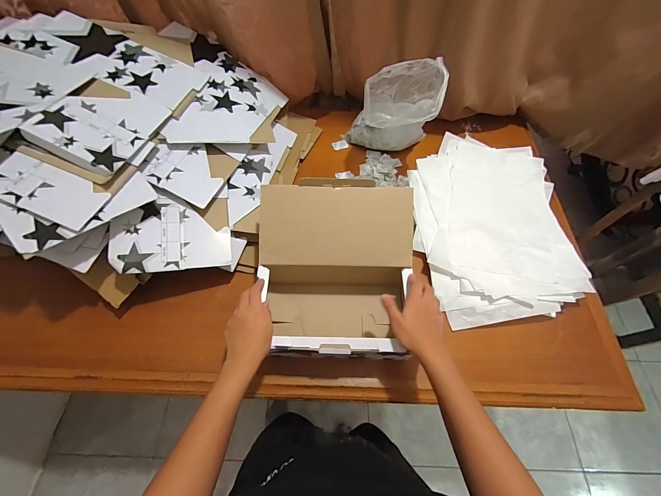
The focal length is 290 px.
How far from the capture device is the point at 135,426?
3.850 feet

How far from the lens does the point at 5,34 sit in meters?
0.58

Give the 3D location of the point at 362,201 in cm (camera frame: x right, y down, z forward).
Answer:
(6.0, -8.5, 53.5)

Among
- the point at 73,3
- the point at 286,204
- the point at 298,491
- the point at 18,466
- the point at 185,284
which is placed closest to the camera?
the point at 298,491

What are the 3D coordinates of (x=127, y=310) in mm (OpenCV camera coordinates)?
(-408, 127, 586)

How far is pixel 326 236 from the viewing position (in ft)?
1.82

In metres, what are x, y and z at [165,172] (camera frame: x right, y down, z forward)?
(-0.320, -0.145, 0.563)

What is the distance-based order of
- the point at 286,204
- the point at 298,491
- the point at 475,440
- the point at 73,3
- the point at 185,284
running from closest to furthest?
the point at 475,440, the point at 298,491, the point at 286,204, the point at 185,284, the point at 73,3

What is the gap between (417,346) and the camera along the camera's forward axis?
42.1 centimetres

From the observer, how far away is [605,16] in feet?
1.96

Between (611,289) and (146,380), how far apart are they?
1895 mm

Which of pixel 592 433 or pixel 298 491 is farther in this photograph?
pixel 592 433

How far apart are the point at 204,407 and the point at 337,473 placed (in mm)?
203

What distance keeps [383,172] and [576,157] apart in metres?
1.62

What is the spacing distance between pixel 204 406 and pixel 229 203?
384 mm

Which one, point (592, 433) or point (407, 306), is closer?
point (407, 306)

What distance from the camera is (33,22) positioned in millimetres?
600

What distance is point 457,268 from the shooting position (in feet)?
1.96

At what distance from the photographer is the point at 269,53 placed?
719 millimetres

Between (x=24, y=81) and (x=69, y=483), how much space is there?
1.39m

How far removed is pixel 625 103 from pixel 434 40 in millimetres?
559

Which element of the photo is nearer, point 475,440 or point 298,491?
point 475,440

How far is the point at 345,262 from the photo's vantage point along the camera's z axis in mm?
563
